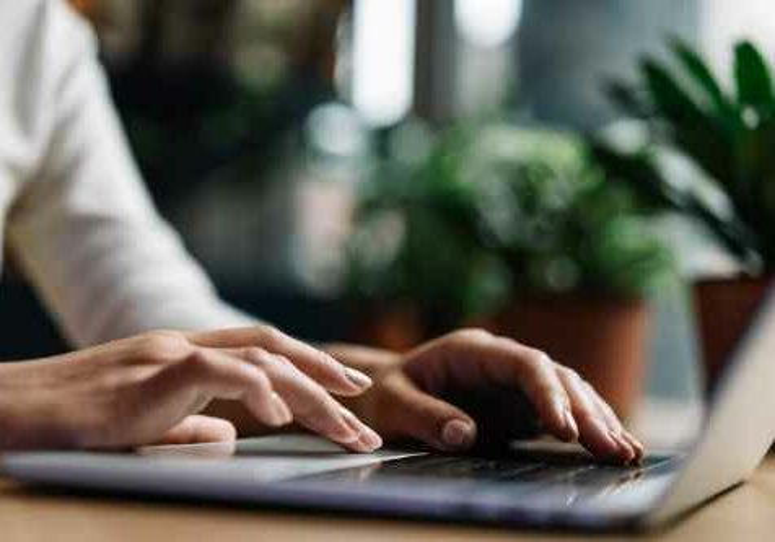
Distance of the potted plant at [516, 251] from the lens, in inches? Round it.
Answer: Approximately 62 in.
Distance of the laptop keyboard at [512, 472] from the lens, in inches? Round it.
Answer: Approximately 30 in.
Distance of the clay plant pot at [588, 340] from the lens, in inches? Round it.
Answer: Approximately 58 in.
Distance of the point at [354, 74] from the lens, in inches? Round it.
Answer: Approximately 85 in.
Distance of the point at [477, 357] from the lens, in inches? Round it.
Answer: Approximately 36 in.
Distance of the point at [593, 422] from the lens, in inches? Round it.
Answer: Approximately 33 in.
